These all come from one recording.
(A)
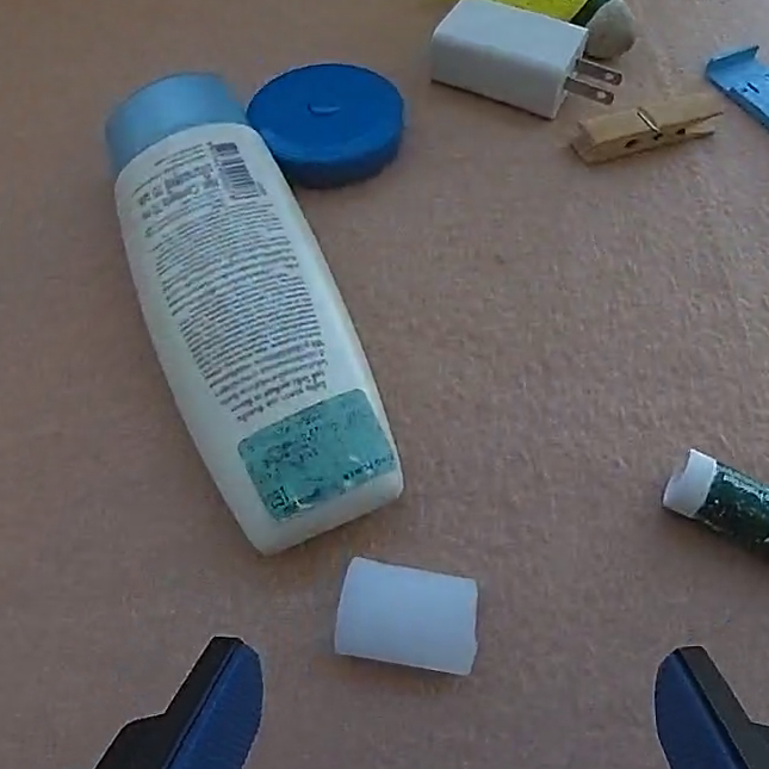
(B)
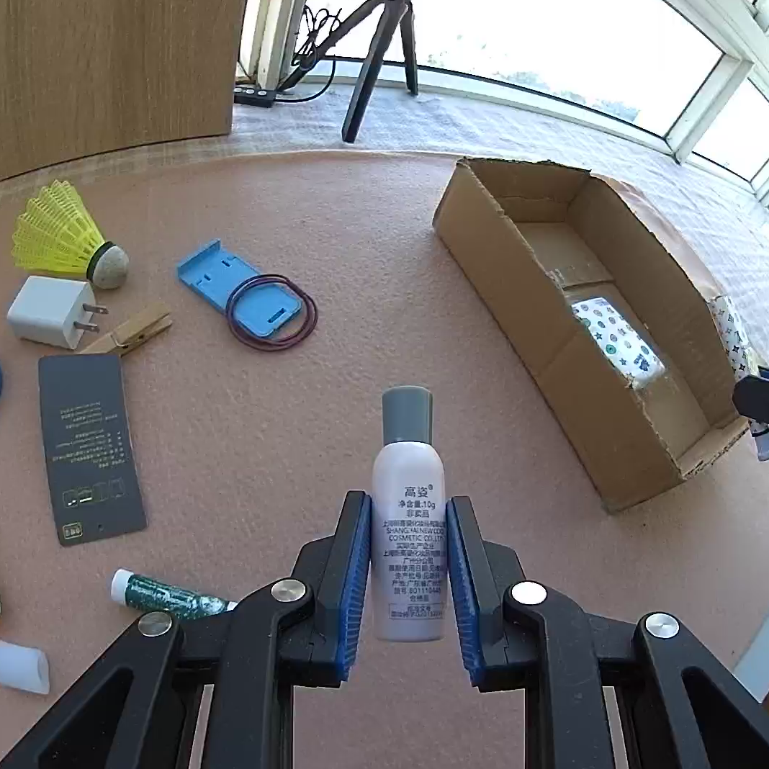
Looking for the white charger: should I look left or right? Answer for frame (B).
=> left
